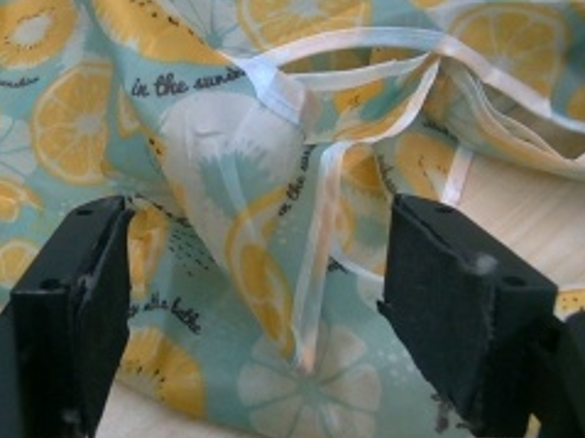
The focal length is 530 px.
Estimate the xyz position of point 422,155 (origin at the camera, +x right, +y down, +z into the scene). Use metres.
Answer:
(0.054, -0.027, 0.233)

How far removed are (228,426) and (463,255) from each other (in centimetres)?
11.5

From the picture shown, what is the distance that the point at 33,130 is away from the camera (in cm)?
20.3

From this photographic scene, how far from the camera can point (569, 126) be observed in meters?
0.218

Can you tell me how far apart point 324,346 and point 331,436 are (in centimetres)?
2.6

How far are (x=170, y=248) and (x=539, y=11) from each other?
0.541 feet

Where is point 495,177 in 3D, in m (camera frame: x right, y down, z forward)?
(0.086, -0.018, 0.242)

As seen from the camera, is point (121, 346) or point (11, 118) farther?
point (11, 118)

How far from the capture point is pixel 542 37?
0.709ft

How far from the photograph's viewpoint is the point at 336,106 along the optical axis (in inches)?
8.08

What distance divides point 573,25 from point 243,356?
0.572 ft

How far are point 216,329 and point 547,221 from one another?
5.65 inches

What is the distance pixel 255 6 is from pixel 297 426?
15.3cm

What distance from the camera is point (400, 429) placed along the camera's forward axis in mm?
156

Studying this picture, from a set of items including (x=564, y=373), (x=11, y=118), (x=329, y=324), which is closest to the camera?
(x=564, y=373)

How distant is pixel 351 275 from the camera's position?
16.5 cm

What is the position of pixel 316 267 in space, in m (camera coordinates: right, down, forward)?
(0.006, 0.012, 0.139)

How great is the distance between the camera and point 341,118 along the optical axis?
0.667 ft

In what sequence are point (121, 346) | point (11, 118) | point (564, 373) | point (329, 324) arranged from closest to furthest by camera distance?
point (564, 373) → point (121, 346) → point (329, 324) → point (11, 118)

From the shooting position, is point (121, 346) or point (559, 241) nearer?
point (121, 346)

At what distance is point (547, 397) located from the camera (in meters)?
0.075

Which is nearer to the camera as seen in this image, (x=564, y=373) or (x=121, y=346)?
(x=564, y=373)

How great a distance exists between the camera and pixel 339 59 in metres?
0.211
